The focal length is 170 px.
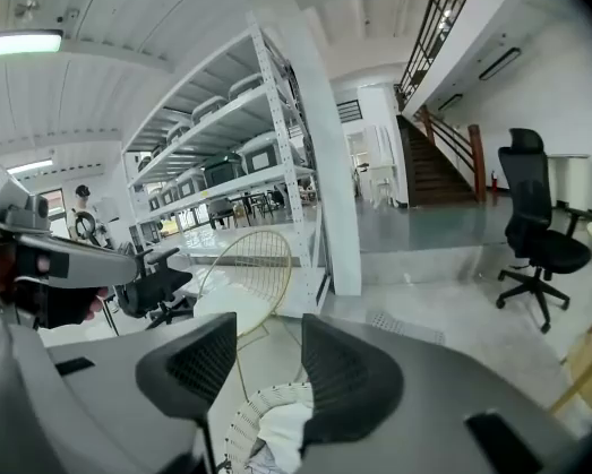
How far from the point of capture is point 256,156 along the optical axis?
3.136 feet

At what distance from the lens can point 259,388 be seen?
710 millimetres

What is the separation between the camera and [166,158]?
1.113m

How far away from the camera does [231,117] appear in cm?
86.0

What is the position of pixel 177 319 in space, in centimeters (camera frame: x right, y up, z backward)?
(-108.3, -79.0, -126.8)

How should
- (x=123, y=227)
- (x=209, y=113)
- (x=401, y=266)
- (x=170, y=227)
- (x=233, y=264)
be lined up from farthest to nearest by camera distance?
(x=170, y=227) > (x=123, y=227) > (x=233, y=264) > (x=401, y=266) > (x=209, y=113)

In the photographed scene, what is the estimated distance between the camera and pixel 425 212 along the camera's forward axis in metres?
2.245

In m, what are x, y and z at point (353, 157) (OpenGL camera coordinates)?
(2.253, 2.984, -6.096)

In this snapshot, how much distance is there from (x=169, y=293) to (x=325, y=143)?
1526mm

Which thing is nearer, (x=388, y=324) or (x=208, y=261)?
(x=388, y=324)

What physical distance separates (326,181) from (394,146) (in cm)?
235.1

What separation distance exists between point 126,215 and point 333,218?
5.085 meters

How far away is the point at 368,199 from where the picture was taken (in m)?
4.360

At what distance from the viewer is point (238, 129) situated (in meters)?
1.086

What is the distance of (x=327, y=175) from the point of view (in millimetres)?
1150

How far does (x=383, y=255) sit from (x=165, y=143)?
2.186m

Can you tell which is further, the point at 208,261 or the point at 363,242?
the point at 208,261
